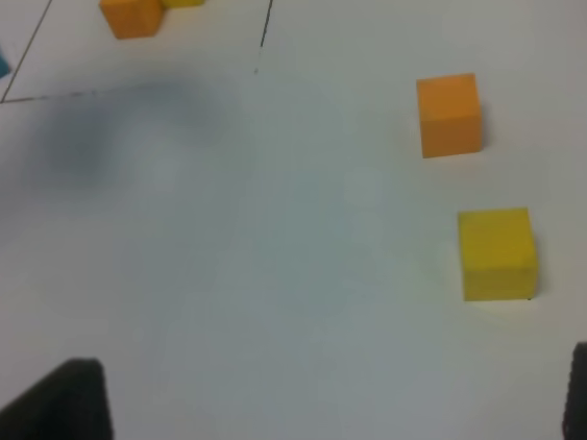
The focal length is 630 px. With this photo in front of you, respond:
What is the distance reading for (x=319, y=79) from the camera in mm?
534

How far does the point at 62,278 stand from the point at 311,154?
0.205 meters

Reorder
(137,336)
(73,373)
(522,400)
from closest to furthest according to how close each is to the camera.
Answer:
1. (73,373)
2. (522,400)
3. (137,336)

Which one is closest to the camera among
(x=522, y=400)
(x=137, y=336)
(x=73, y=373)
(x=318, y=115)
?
(x=73, y=373)

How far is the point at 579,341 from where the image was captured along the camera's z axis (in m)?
0.351

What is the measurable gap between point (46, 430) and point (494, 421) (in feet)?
0.947

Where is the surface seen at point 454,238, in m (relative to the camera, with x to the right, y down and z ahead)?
(0.105, 0.012, 0.410)

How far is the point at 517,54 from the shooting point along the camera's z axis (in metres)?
0.500

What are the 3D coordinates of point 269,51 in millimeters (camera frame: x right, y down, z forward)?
(-22, -152, 571)

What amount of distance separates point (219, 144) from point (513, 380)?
0.288 m

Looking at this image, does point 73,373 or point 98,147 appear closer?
point 73,373

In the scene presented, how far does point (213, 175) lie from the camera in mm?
492

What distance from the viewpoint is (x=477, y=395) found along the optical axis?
1.135 feet

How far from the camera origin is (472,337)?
36.6 centimetres

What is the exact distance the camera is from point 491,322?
14.55 inches

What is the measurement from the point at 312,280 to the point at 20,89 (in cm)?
38.1

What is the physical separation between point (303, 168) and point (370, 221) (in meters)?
0.075

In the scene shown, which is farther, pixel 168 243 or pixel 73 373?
pixel 168 243

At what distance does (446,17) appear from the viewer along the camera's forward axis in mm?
547

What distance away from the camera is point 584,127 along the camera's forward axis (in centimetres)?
44.2

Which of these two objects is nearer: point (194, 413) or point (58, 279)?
point (194, 413)

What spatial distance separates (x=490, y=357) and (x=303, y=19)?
1.202 ft

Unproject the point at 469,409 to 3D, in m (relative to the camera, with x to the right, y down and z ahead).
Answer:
(0.096, 0.103, 0.342)
